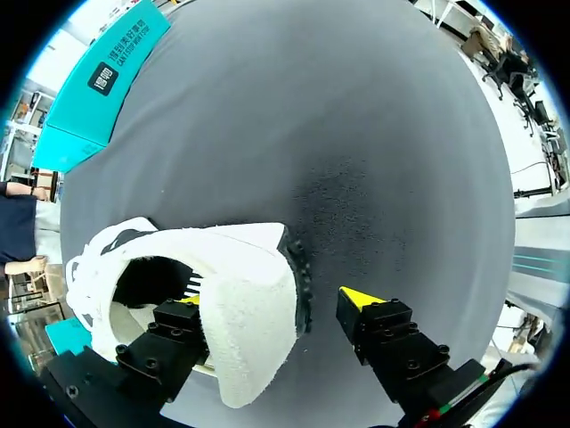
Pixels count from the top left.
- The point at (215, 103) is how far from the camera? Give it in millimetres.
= 165
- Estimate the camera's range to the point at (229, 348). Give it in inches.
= 1.9
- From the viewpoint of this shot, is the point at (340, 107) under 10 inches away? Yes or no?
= Yes
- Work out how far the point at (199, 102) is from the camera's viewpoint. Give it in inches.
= 6.6
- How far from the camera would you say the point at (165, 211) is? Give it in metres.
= 0.166
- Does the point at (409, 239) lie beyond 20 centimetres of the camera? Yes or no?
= No
